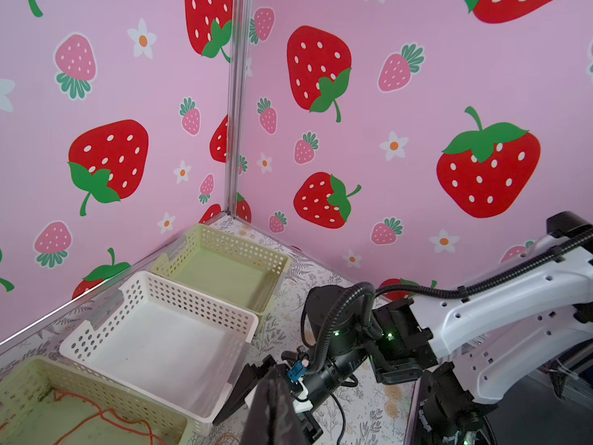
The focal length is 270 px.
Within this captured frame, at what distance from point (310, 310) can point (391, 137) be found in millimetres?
496

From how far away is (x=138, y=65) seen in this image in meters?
0.550

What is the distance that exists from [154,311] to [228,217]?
0.429 meters

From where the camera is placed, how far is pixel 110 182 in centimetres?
58.0

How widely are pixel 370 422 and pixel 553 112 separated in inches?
24.68

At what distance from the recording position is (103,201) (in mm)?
579

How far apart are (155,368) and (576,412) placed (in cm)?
92.0

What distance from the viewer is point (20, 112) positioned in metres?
0.407

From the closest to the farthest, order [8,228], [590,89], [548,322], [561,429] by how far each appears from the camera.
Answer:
[548,322]
[8,228]
[590,89]
[561,429]

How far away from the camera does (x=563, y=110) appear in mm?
529

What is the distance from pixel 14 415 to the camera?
1.208ft

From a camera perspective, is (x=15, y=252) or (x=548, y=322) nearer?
(x=548, y=322)

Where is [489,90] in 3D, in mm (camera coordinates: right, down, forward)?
(362, -232, 563)

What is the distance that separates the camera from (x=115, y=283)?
25.75 inches

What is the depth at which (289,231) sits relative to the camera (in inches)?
37.12

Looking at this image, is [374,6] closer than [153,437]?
No

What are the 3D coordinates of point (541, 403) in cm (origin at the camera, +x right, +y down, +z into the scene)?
(54.5, 37.9, 63.1)

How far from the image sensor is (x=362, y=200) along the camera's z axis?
2.530 ft

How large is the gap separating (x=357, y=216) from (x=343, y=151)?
0.178 meters

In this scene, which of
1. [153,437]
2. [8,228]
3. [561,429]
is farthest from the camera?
[561,429]

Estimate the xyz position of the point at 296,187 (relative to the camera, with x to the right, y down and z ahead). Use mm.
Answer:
(-7, -100, 859)

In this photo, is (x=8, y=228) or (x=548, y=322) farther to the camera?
(x=8, y=228)

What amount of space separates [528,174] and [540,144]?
5.5 cm
